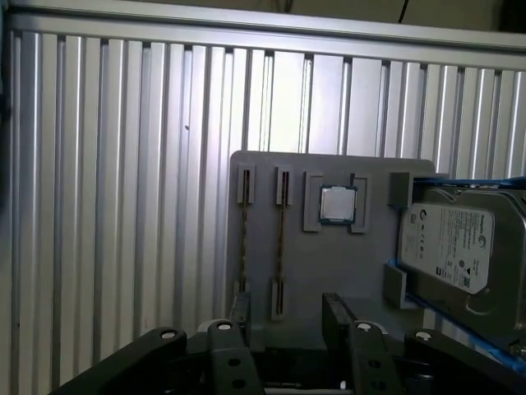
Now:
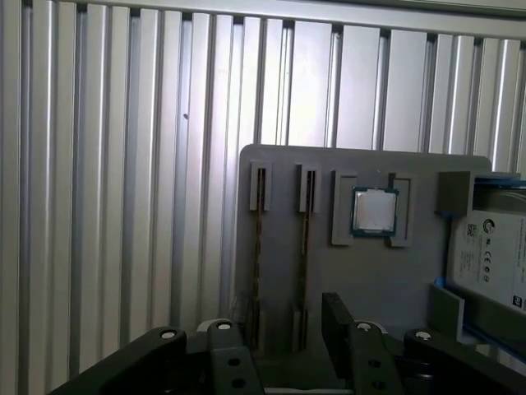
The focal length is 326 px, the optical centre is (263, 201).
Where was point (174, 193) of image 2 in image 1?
[177, 190]
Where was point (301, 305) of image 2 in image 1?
[279, 280]
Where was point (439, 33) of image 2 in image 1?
[391, 60]
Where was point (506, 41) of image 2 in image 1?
[446, 67]
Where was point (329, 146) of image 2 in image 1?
[302, 150]
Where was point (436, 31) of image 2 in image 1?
[389, 59]
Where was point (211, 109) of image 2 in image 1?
[207, 122]
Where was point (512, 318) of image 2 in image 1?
[436, 284]
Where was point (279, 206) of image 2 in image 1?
[262, 200]
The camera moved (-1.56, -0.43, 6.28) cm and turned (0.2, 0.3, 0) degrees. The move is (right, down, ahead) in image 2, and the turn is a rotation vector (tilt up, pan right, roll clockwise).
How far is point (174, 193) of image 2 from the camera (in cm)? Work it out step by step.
In image 1: (177, 190)
Lens distortion: small
With the camera's turn undone = (177, 190) rotated by (-0.2, -0.3, 0) degrees = (175, 191)
Disparity in y = 191 - 193 = -2 px, too small to triangulate
Estimated depth ≈ 25.8 cm
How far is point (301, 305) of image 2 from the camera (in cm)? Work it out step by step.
In image 1: (279, 280)
Lens distortion: small
With the camera's turn undone = (279, 280) rotated by (-0.2, -0.3, 0) degrees = (277, 281)
Disparity in x = 277 - 301 = -24 px
Pixels from centre = 277 - 263 = 14 px
Depth = (focal length × move right - pixels from centre × move ahead) / disparity = (326 × (-1.56) - 14 × 6.28) / (-24) = (-508.56 - 87.92) / (-24) = -596.48 / (-24) = 24.9 cm
